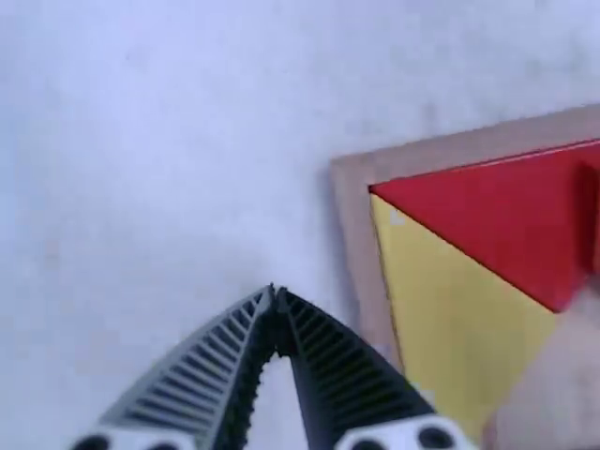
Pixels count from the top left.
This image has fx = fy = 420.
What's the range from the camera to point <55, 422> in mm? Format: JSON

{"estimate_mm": 143}

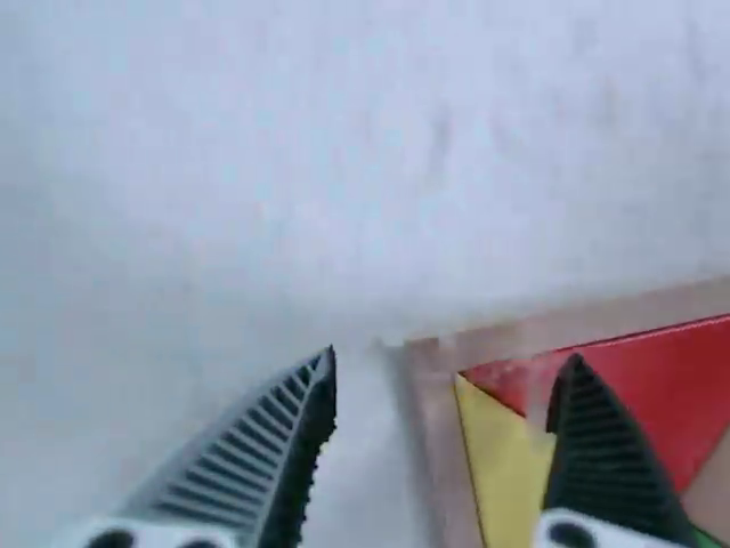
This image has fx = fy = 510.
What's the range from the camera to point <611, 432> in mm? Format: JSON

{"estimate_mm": 95}

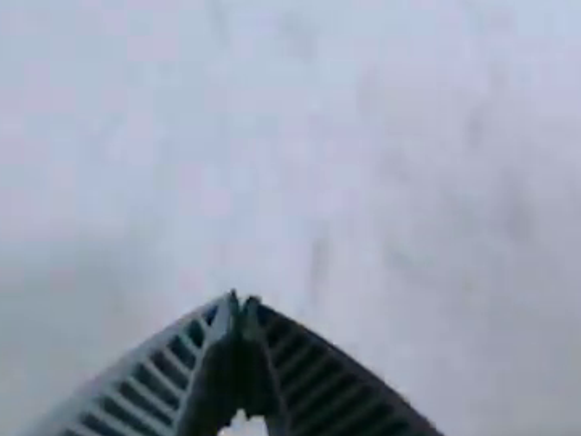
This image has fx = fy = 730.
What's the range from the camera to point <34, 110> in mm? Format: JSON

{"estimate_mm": 151}

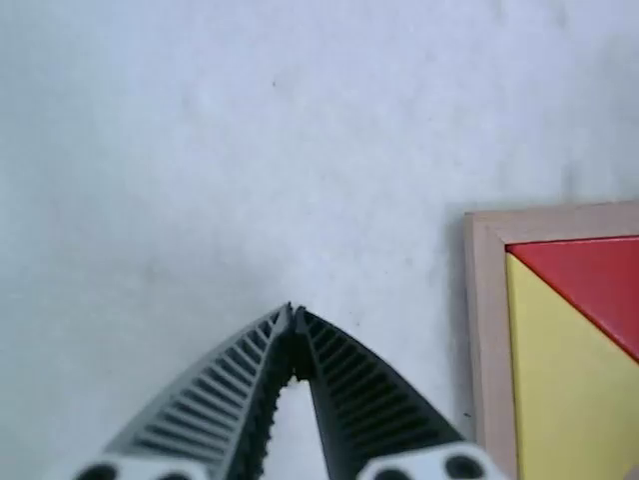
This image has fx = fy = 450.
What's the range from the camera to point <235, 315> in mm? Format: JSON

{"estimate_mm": 138}

